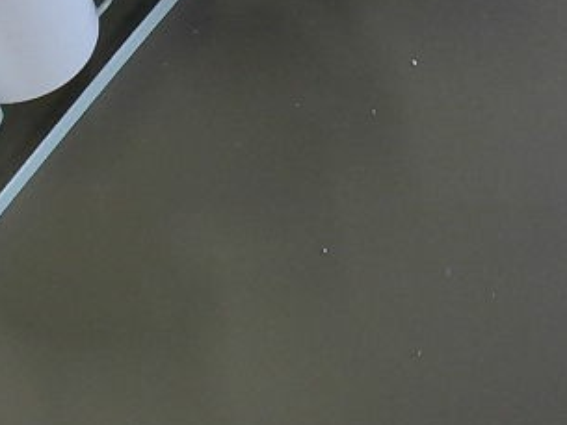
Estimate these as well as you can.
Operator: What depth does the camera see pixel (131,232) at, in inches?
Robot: 16.8in
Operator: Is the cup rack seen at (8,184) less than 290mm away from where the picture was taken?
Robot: no
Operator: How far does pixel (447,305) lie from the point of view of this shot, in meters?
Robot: 0.421m
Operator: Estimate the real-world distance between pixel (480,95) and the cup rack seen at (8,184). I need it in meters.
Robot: 0.243m
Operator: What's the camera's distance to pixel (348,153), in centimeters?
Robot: 44.1cm
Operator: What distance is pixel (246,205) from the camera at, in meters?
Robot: 0.432m
